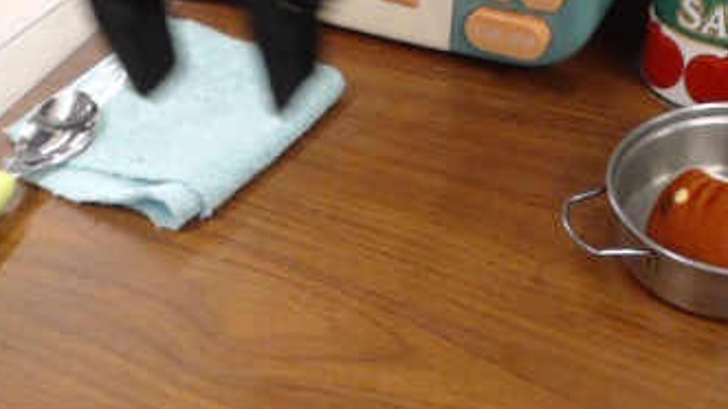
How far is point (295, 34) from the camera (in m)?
0.44
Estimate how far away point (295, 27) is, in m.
0.44
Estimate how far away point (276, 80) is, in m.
0.45
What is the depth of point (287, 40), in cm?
43.8
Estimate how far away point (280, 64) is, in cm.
44.8
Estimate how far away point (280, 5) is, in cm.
42.9
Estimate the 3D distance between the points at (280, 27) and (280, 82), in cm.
2.4
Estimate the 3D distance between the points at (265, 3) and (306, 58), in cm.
4.0
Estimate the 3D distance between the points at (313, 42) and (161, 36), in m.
0.06
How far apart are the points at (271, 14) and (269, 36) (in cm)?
0.9
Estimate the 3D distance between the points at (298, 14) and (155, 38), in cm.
7.1
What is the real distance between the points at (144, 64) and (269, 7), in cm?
6.9
